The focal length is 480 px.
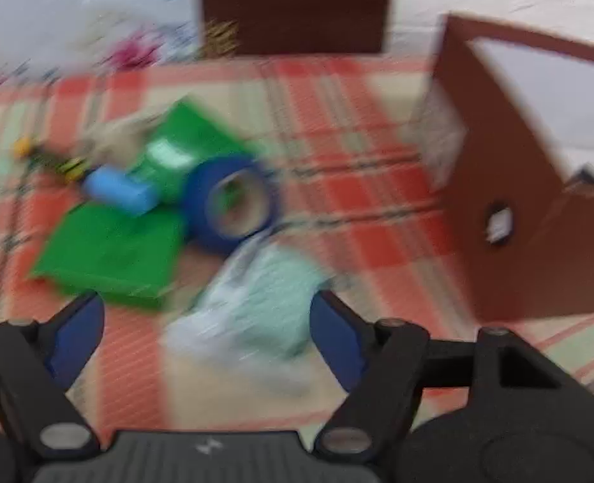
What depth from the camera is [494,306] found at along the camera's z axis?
25.3cm

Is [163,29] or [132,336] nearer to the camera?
[132,336]

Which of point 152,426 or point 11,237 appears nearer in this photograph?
point 152,426

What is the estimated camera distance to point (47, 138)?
32.3 centimetres

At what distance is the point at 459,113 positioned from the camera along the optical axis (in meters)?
0.29

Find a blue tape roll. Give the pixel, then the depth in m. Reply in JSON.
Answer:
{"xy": [233, 201], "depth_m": 0.271}

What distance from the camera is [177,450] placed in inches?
2.40

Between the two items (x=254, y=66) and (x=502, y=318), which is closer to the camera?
(x=502, y=318)

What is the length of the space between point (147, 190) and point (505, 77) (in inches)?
11.26

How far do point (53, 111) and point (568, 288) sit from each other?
401 millimetres

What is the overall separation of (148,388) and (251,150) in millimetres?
154

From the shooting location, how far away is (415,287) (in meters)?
0.28

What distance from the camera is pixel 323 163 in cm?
34.7

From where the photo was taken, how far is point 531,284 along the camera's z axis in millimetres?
238

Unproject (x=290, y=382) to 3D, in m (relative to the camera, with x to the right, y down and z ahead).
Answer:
(-0.001, 0.069, 0.227)

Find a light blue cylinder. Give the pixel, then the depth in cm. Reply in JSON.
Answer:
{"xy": [120, 189], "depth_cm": 25.8}

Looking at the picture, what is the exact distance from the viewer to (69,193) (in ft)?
0.94

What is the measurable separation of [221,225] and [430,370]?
18.2 centimetres

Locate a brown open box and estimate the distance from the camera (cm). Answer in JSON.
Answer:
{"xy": [582, 171], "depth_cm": 32.2}

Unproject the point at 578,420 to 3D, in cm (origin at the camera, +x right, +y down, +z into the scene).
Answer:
(4.9, 3.1, 6.6)
